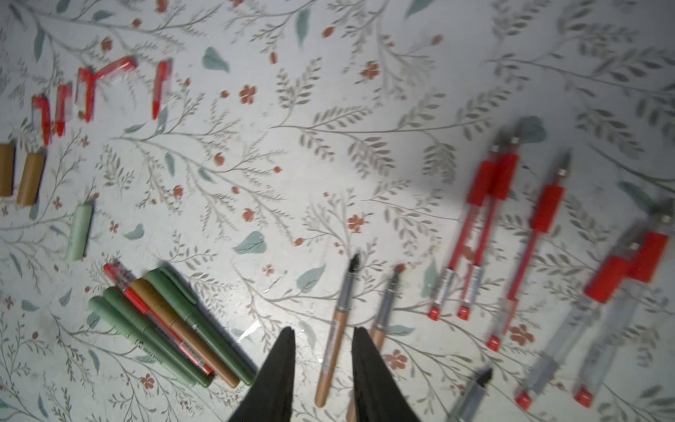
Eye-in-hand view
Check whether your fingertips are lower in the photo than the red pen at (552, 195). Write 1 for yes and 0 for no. 1.
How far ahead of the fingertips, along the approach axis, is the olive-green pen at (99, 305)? About 109 mm along the axis.
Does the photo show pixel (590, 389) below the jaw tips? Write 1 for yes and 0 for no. 1.
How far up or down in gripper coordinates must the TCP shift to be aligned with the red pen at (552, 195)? For the arm to point straight at the red pen at (552, 195), its up/down shift in the tool frame is 25 mm up.
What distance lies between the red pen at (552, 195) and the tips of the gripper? 169 mm.
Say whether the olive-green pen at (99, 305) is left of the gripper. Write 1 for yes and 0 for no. 1
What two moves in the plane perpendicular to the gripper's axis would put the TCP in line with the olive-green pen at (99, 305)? Move the gripper 233 mm left and 103 mm down.
